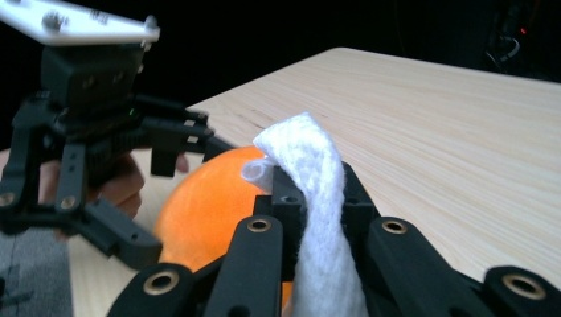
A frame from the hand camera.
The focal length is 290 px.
1. Nearer to camera: point column 266, row 111, or the white wipe @ column 311, row 218?
white wipe @ column 311, row 218
2. Can you tell how far the orange ball @ column 208, row 209 is from the camera? Use inches.
4.8
3. Work out how far point column 361, row 247 is from the camera's viewpoint. Use inches.
2.9
4. What's the camera depth reading for point column 241, row 210? Use inches.
4.7
5. how much deeper in the frame is point column 381, row 35 than point column 150, row 101
Use inches.
44.1
6. From the camera's point of view, is point column 488, row 37 or point column 377, row 78 farther away?
point column 488, row 37
7. Measure how far point column 381, row 35 and the orange ball @ column 208, row 209 are from each other. Use inches.
56.4
